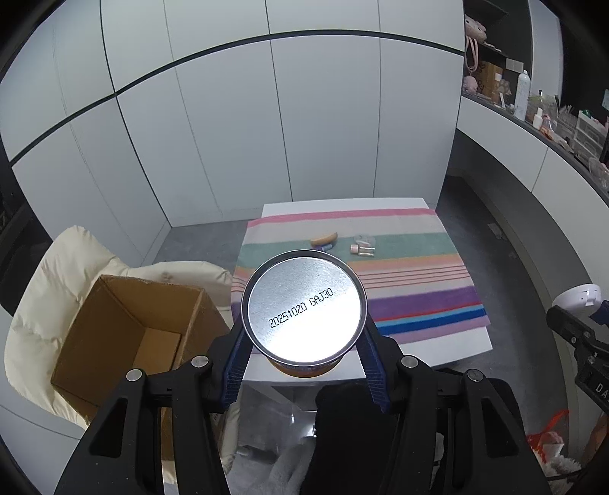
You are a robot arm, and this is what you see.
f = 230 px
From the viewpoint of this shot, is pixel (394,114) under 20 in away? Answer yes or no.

no

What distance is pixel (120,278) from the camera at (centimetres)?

35.4 cm, roughly.

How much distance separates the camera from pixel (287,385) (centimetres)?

I'd say 40.0 cm.

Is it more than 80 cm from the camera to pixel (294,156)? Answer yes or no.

yes

